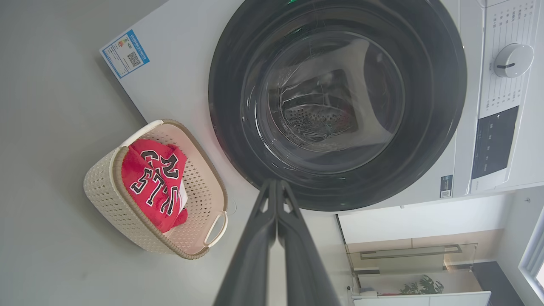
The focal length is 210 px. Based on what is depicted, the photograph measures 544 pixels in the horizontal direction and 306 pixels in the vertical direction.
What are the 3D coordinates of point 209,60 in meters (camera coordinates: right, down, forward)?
(-0.118, -0.168, 0.391)

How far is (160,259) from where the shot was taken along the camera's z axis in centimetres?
48.5

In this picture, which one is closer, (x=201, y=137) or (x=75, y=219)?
(x=75, y=219)

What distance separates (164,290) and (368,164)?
21.19 inches

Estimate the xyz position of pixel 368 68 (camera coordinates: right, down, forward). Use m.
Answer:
(0.175, -0.149, 0.381)

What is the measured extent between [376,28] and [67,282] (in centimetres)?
63.8

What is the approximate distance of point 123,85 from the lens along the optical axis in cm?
44.5

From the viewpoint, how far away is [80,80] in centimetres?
39.8

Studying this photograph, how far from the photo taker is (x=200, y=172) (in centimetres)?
52.2

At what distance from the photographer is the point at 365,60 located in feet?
1.229

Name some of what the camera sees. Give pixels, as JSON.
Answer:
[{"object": "glass bowl", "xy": [323, 97]}]

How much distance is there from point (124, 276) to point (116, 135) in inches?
11.27

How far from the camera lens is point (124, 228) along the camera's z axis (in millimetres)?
347

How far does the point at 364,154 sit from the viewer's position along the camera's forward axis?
1.473 ft

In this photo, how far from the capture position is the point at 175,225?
0.482 meters

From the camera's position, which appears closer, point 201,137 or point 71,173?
point 71,173

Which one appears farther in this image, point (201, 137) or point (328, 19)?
point (201, 137)

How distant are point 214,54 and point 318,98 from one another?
218 millimetres
